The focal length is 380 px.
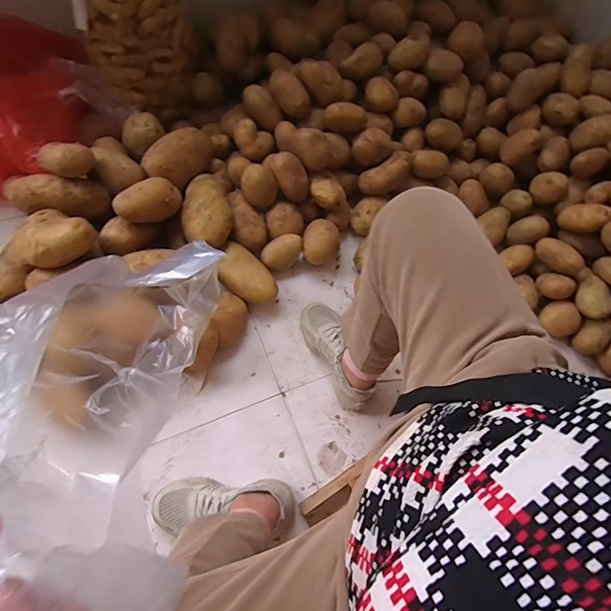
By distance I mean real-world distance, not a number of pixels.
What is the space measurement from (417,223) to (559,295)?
2.077ft

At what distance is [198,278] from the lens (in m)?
0.397

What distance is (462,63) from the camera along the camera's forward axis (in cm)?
98.9

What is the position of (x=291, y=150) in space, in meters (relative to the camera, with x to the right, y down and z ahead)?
(-0.033, -0.366, 0.895)

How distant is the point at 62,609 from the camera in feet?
0.639

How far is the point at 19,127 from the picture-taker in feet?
2.558

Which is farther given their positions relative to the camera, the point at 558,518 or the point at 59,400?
the point at 59,400

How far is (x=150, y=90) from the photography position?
904mm

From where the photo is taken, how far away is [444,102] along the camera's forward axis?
102.3 centimetres

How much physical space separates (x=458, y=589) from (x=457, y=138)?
1.067 meters

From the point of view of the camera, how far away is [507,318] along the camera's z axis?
43.6cm

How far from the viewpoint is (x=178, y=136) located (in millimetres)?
836

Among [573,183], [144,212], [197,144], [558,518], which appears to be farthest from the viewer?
[573,183]

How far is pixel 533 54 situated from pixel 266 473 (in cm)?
132.7

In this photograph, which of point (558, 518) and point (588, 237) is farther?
point (588, 237)

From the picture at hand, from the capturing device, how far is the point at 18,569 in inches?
7.41

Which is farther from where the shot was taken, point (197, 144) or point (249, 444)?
point (197, 144)

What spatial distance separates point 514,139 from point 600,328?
1.745 feet

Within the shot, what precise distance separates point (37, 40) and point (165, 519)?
1108 mm

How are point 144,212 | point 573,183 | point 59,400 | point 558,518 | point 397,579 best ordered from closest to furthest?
point 558,518, point 397,579, point 59,400, point 144,212, point 573,183

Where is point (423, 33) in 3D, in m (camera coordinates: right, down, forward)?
(0.300, -0.690, 0.957)

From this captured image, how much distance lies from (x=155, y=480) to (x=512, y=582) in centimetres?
70.3

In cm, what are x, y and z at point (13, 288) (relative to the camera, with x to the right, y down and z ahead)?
(-59.6, -3.4, 77.1)
